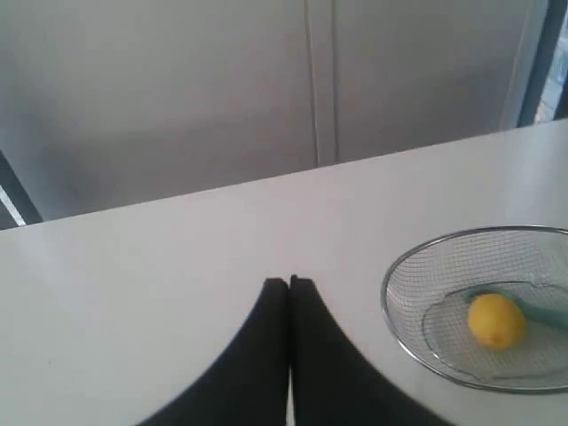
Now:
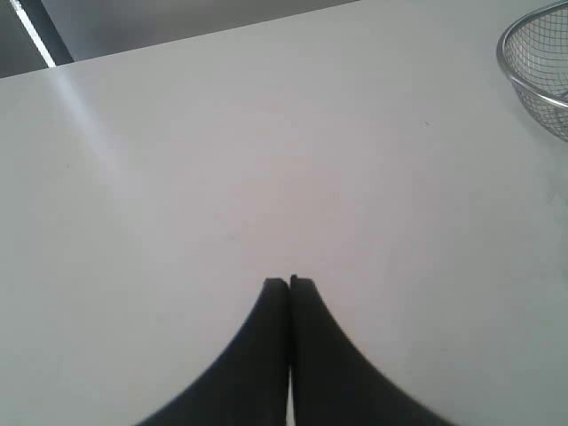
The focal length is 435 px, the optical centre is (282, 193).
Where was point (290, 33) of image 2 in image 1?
[234, 205]
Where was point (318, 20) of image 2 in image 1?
[256, 193]
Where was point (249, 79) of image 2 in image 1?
[203, 262]
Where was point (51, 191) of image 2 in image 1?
[42, 393]
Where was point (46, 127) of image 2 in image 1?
[25, 310]
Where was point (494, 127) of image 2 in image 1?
[384, 338]
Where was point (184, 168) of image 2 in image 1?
[156, 370]
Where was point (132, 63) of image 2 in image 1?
[96, 228]
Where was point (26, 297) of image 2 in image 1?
out of view
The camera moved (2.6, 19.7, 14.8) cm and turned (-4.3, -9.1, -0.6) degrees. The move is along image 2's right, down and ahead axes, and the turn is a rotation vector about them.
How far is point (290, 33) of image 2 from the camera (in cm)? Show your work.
Match in image 1: (234, 205)
Lens distortion: small
Corrected for the turn = (234, 205) rotated by (4.3, 9.1, 0.6) degrees = (303, 172)
Disparity in y = 172 − 33 = 139 px
Pixels from centre = 172 − 193 = -21 px
Depth = (focal length × move down − pixels from centre × move ahead) ÷ disparity = (435 × 19.7 − (-21) × 14.8) ÷ 139 = (8569.5 − (-310.8)) ÷ 139 = 8880.3 ÷ 139 = 63.9 cm
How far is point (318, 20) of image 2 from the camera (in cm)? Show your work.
Match in image 1: (256, 193)
Lens distortion: small
Corrected for the turn = (256, 193) rotated by (4.3, 9.1, 0.6) degrees = (325, 160)
Disparity in y = 160 − 20 = 140 px
Pixels from centre = 160 − 193 = -33 px
Depth = (focal length × move down − pixels from centre × move ahead) ÷ disparity = (435 × 19.7 − (-33) × 14.8) ÷ 140 = (8569.5 − (-488.4)) ÷ 140 = 9057.9 ÷ 140 = 64.7 cm
